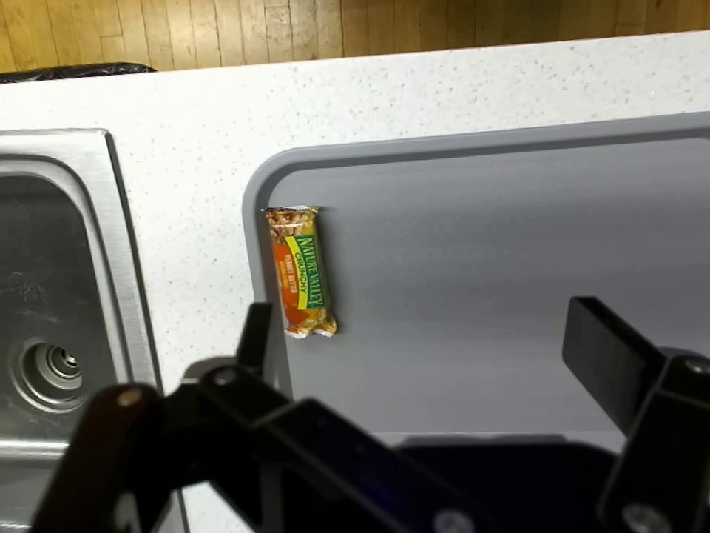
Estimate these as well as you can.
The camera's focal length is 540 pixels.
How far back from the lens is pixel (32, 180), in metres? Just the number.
0.489
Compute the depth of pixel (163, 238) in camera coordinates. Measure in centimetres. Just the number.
49.0
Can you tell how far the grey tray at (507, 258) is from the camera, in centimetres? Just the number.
47.1
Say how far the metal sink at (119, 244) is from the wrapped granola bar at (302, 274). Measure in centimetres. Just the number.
18.1
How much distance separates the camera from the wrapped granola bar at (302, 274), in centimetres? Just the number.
46.0
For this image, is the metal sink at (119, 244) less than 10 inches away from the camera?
No.
